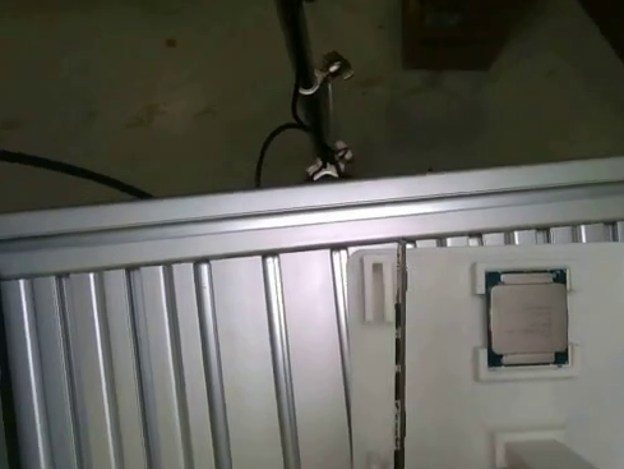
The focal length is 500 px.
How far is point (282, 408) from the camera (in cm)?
29.0
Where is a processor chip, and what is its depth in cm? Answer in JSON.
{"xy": [527, 318], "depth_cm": 27.2}
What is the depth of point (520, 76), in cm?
116.1
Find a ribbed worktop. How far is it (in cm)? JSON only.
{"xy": [149, 407], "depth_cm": 28.8}
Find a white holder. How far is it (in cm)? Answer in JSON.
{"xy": [595, 421], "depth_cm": 28.5}
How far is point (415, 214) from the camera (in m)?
0.29
